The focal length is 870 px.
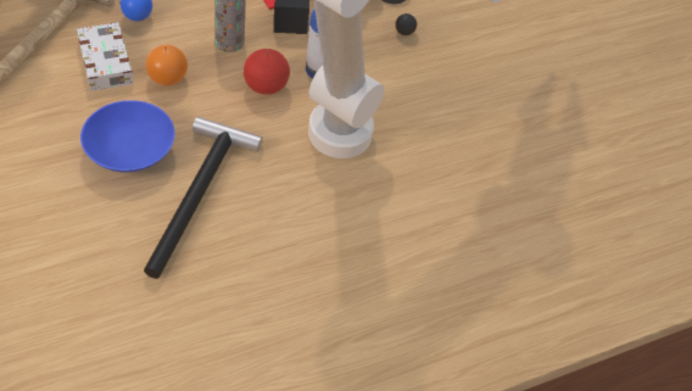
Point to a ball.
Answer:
[137,5]

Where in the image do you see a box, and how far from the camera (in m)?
(105, 56), 1.430 m

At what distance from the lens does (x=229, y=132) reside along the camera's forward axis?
1.370m

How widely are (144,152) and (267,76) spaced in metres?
0.234

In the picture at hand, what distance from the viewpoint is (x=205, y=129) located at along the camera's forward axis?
4.507 feet

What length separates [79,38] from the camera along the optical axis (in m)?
1.449

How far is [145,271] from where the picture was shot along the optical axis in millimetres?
1215

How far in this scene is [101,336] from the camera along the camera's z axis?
45.80 inches

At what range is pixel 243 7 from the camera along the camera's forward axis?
1.445 meters

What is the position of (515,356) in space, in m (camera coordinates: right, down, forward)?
(0.233, 0.221, 1.218)

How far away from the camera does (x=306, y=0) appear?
152.6 centimetres

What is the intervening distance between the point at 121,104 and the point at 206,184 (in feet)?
0.668

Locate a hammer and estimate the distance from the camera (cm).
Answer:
(199,186), 130.0 cm

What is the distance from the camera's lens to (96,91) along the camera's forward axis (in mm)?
1424

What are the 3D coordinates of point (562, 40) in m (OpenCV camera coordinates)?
(0.402, -0.289, 1.628)
